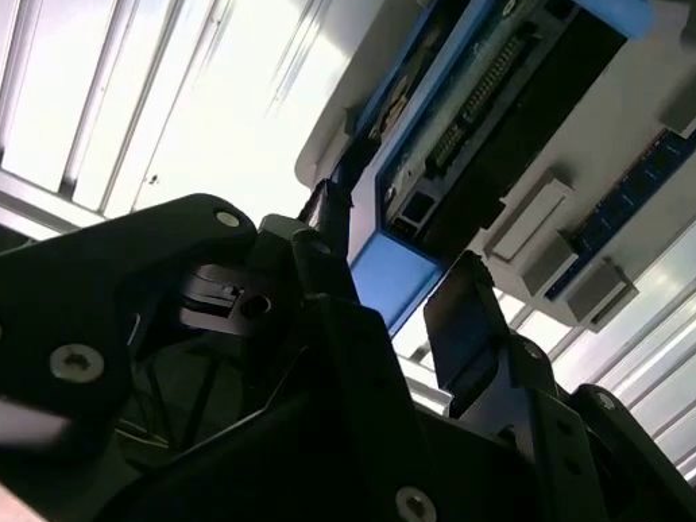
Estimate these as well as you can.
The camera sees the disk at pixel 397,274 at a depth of 14 cm.
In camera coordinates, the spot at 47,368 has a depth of 6 cm.
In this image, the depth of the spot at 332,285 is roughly 11 cm.
